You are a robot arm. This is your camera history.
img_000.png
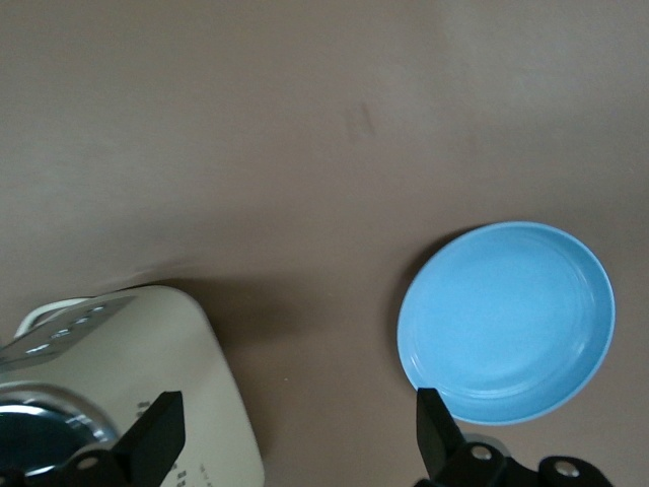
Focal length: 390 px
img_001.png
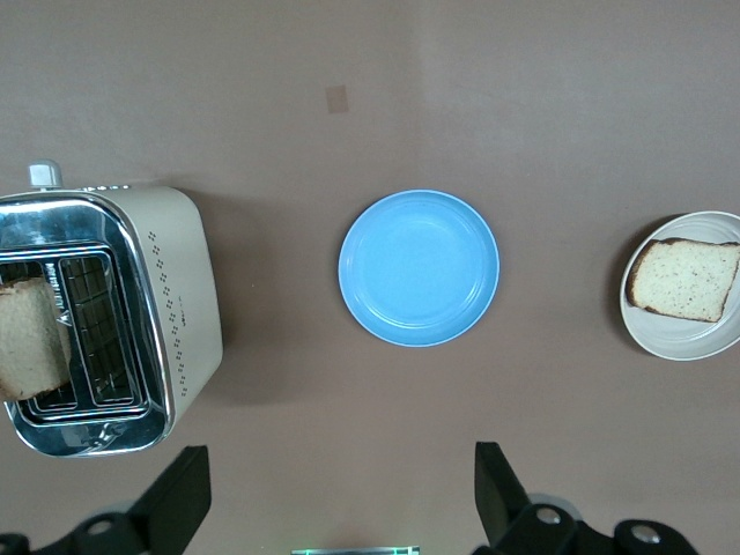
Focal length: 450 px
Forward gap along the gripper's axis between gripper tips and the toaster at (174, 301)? 27.9 cm
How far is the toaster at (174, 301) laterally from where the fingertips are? Left: 18.7 cm
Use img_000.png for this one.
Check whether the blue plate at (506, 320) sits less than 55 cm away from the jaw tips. Yes
